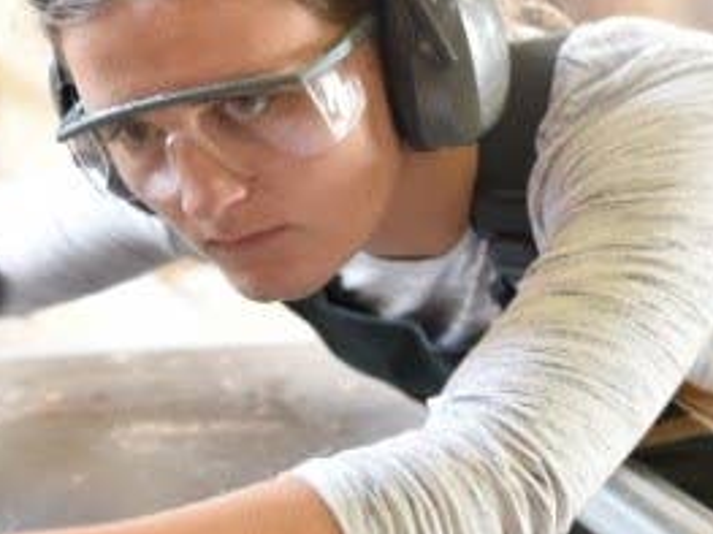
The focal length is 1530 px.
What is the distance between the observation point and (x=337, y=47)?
1064 millimetres

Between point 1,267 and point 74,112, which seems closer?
point 74,112

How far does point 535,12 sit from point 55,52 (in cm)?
53

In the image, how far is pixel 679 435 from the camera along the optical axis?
1.28 meters

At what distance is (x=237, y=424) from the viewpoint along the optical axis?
141 centimetres

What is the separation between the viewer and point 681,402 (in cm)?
124

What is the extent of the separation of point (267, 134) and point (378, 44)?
0.12 m

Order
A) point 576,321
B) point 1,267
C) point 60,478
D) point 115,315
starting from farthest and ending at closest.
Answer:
point 115,315 > point 1,267 > point 60,478 > point 576,321

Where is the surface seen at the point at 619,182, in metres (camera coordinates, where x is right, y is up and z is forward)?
(0.17, 0.06, 1.04)

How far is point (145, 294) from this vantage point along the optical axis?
3233 millimetres

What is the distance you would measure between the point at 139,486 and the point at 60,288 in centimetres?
38

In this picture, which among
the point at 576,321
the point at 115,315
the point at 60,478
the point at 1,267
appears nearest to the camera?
the point at 576,321

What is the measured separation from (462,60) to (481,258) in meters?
0.26

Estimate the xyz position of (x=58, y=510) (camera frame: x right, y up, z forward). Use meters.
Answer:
(-0.23, -0.19, 1.16)

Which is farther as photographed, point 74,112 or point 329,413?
point 329,413

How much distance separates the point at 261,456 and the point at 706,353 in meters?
0.37

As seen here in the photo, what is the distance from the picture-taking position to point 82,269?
1.52m

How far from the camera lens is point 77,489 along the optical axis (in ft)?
3.98

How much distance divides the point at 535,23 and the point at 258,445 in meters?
0.51

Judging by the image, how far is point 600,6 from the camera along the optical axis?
402 cm

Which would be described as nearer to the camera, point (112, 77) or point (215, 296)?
point (112, 77)

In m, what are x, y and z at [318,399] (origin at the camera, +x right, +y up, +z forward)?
(-0.04, -0.13, 1.50)

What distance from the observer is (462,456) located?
900 millimetres
